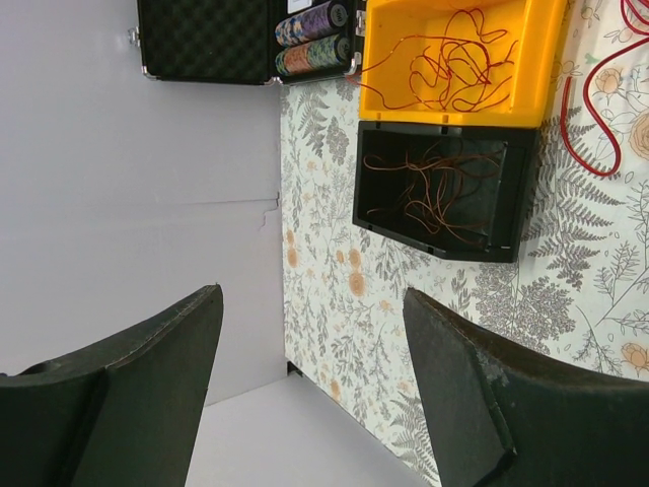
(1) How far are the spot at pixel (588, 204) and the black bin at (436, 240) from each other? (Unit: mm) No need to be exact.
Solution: approx. 130 mm
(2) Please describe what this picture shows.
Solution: Two dark gripper fingers extend over a table with a patterned covering, on which rest a yellow bin and a black bin holding thin wires, an open black case with rolled items, and a loose red cable.
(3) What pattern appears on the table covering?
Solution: It bears a botanical print of ferns, leafy sprigs and orange flowers on a pale background.
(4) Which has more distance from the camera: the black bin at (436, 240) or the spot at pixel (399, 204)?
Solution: the spot at pixel (399, 204)
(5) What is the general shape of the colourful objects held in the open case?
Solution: Cylindrical.
